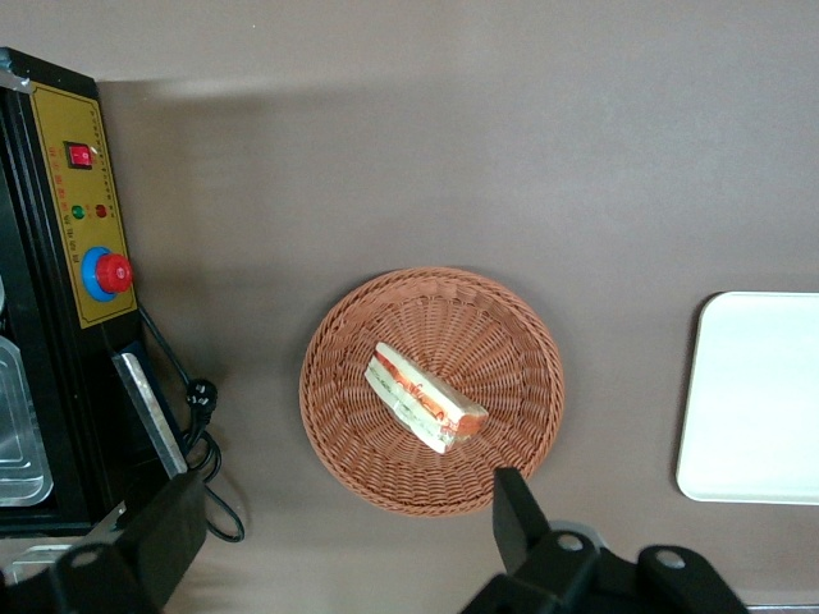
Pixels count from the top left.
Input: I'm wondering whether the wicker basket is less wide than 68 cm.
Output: yep
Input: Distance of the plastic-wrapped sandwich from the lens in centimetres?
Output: ~50.7 cm
